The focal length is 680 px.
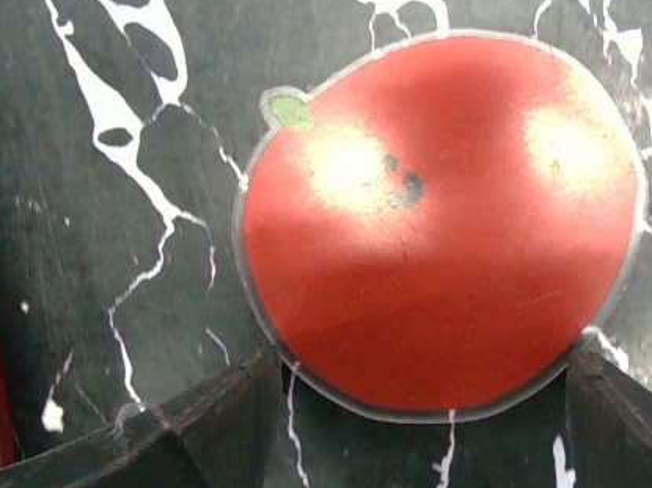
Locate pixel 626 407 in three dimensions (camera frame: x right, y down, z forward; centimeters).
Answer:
(4.7, 2.5, 9.9)

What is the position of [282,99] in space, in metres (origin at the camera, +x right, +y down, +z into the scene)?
(-0.008, -0.030, 0.148)

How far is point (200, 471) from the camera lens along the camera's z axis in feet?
0.348

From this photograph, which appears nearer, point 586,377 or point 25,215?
point 586,377

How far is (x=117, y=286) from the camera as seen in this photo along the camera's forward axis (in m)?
0.161

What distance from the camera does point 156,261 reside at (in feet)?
0.519

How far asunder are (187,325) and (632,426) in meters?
0.101

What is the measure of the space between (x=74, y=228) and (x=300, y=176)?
0.052m

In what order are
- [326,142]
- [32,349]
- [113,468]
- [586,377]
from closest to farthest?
1. [113,468]
2. [586,377]
3. [326,142]
4. [32,349]

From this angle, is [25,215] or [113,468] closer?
[113,468]

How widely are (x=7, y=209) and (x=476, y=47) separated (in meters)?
0.107

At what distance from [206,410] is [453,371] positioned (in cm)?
5.8

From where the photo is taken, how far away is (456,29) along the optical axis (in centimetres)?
14.0

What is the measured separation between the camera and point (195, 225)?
155mm

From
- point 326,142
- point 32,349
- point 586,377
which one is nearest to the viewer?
point 586,377

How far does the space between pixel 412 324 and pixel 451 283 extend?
0.012m

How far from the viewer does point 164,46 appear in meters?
0.152

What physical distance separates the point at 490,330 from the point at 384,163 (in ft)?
0.137

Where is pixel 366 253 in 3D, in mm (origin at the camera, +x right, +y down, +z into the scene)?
(9, 2, 144)

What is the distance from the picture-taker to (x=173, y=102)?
0.153 m

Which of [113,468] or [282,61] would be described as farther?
[282,61]

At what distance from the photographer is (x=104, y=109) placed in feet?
0.511

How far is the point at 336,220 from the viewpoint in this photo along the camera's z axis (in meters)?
0.144
